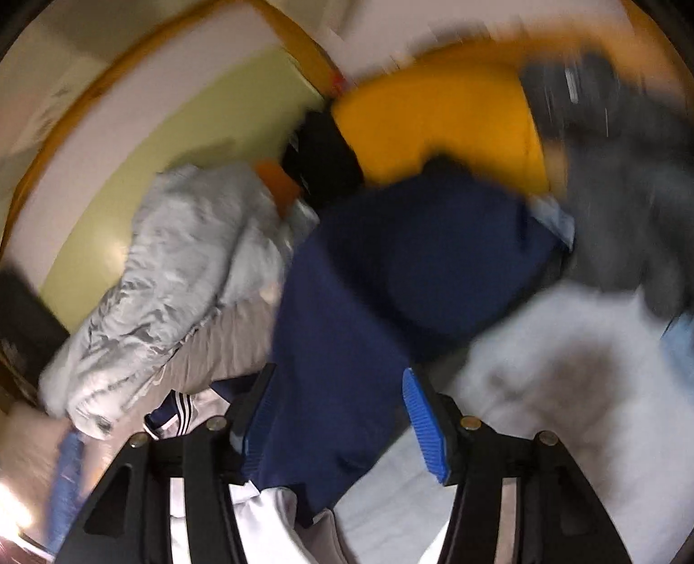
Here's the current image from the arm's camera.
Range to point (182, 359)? 58.3 centimeters
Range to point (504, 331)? 22.9 centimeters
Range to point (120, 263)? 79.3 centimeters
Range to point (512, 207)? 21.1 centimeters
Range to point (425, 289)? 22.0 centimeters
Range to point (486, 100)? 27.2 centimeters
